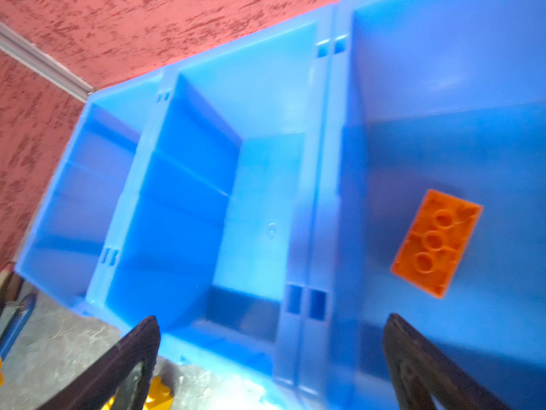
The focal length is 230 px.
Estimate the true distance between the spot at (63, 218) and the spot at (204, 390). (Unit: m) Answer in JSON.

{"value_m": 0.242}

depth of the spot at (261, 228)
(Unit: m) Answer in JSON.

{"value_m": 0.247}

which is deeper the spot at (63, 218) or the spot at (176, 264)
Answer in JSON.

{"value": "spot at (63, 218)"}

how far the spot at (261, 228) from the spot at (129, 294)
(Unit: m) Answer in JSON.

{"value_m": 0.128}

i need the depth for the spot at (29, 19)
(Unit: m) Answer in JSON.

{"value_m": 0.441}

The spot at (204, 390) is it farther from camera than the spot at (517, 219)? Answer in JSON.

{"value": true}

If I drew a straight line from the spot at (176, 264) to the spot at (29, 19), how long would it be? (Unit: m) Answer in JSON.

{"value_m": 0.605}

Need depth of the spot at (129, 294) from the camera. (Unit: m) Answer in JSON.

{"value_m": 0.184}

